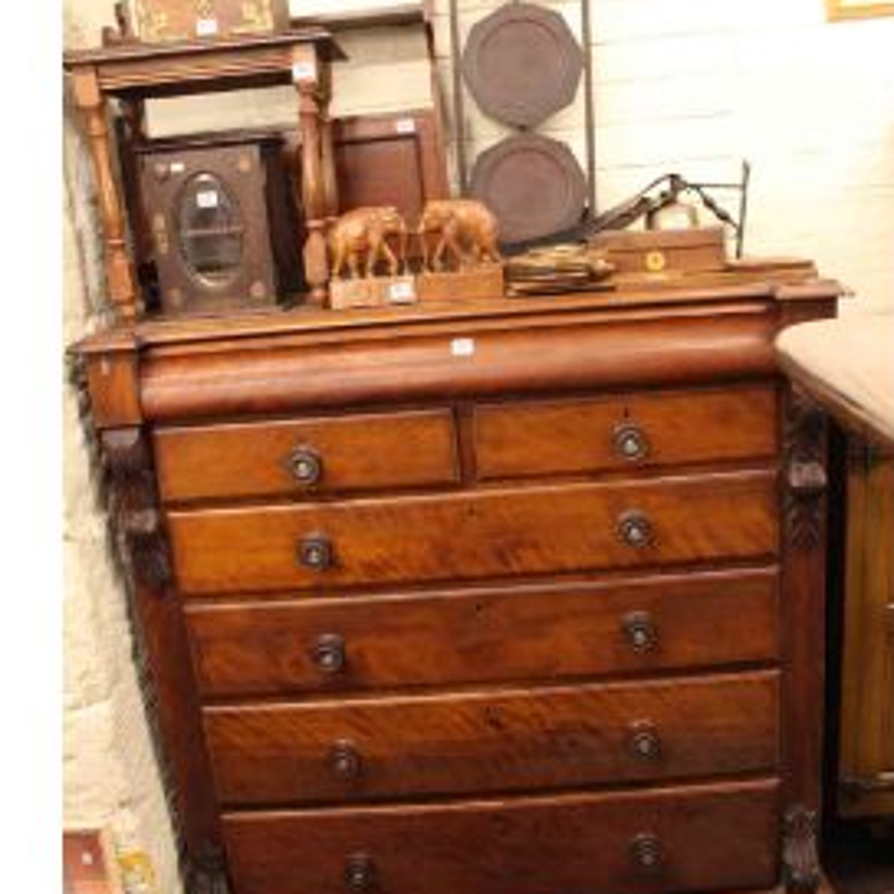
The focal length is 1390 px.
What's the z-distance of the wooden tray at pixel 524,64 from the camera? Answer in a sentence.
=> The wooden tray at pixel 524,64 lies at roughly 2.61m from the camera.
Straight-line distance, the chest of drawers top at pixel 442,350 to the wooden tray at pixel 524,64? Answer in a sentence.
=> Taking depth into account, the chest of drawers top at pixel 442,350 and the wooden tray at pixel 524,64 are 0.71m apart.
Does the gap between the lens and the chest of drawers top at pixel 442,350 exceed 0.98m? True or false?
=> True
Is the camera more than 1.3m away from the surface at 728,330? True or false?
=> True
